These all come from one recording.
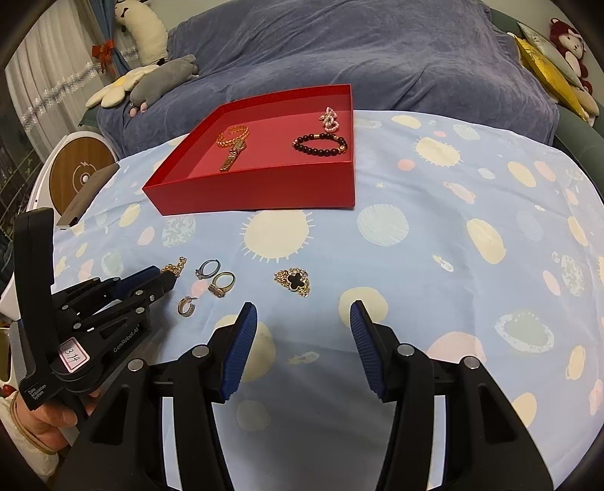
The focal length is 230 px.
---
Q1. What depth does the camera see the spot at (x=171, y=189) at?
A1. 21.9cm.

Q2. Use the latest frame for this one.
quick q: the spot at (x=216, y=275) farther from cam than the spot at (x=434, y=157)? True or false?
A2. False.

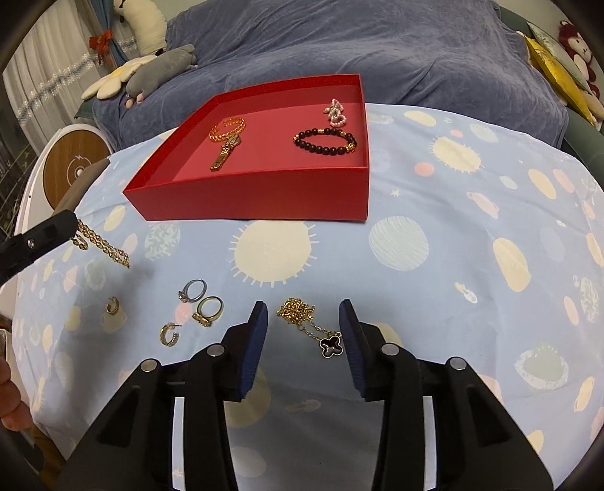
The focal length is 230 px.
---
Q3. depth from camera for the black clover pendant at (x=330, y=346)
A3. 12.8cm.

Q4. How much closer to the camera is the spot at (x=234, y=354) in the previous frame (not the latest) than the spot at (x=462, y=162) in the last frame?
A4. 11.9cm.

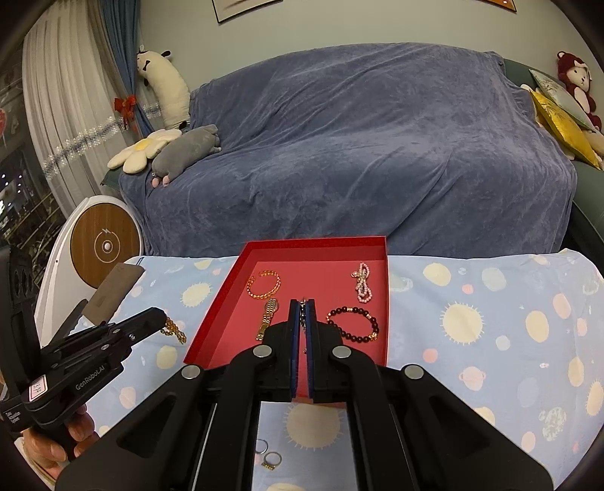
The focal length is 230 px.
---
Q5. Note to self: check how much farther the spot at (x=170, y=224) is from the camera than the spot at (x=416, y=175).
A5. 38.2cm.

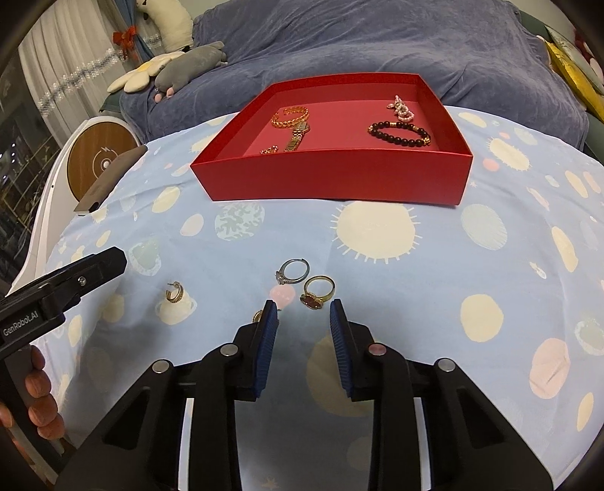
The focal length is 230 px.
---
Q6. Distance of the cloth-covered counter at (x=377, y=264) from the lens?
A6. 15.2cm.

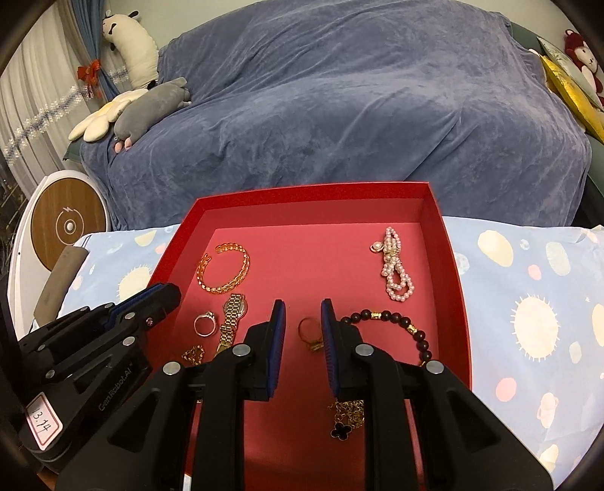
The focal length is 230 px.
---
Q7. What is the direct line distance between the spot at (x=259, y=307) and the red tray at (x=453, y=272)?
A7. 15.4cm.

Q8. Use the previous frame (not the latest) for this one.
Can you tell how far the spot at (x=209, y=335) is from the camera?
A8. 14.6cm.

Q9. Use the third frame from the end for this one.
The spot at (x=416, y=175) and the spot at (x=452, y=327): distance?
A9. 54.9cm.

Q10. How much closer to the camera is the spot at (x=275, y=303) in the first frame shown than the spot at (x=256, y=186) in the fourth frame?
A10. 3.2cm.

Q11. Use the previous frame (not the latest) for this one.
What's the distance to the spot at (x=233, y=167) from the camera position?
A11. 18.7cm.

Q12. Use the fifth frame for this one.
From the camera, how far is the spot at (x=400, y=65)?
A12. 62.3cm.

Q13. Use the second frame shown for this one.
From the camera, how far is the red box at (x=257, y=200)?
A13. 17.2cm.

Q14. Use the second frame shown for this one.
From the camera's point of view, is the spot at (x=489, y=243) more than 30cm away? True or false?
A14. False.

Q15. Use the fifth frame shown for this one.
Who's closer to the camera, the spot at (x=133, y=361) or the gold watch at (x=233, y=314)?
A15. The spot at (x=133, y=361).

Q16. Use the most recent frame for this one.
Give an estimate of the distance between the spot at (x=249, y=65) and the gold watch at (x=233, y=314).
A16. 104.6cm.

